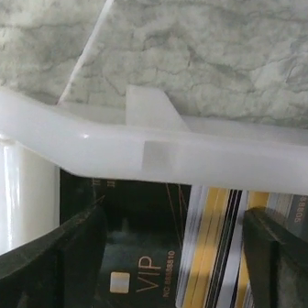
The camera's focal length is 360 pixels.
Comparing the cards at column 208, row 260 with the tray at column 190, row 150, the fingertips are nearer to the cards.
